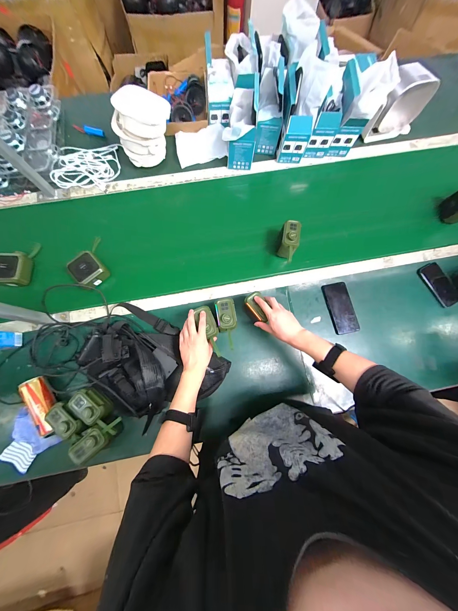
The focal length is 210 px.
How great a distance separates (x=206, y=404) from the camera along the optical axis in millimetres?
617

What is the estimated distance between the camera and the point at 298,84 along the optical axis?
58.1 cm

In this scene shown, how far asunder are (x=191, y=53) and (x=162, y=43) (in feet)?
0.54

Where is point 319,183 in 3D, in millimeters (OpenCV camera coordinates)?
(393, -528, 915)

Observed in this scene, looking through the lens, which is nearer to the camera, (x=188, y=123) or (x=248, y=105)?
(x=248, y=105)

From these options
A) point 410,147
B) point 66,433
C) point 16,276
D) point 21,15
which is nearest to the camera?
point 66,433

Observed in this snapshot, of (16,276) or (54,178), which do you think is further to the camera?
(54,178)

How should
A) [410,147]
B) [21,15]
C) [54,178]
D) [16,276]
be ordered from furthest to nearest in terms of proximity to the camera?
[21,15], [410,147], [54,178], [16,276]

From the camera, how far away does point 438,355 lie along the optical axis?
2.169 feet

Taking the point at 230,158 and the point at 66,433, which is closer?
the point at 66,433

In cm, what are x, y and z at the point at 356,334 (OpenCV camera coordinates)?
(40.4, 9.2, 67.1)

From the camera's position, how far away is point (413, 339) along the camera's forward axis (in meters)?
0.68

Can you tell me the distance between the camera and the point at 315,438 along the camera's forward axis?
0.32 meters

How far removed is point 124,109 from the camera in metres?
0.57

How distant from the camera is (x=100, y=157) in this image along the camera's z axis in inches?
29.49

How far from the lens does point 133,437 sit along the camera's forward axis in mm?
578

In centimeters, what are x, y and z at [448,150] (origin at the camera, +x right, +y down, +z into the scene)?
(89.4, -63.1, 86.3)

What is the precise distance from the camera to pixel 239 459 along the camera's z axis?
35.3 centimetres

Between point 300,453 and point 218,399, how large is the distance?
1.172 ft

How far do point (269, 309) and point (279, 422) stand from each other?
251 mm

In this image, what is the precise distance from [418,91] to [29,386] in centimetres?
145.4

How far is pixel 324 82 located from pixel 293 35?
213 mm

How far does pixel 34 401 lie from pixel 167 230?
67.9 cm
